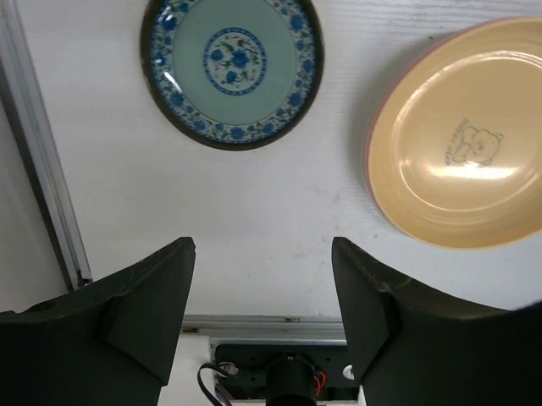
lateral correction for the teal plate at x=234, y=67: left
gap fingertips the yellow-orange plate at x=454, y=156 (mm): 250
the teal plate at x=234, y=67 depth from viewpoint (mm): 282
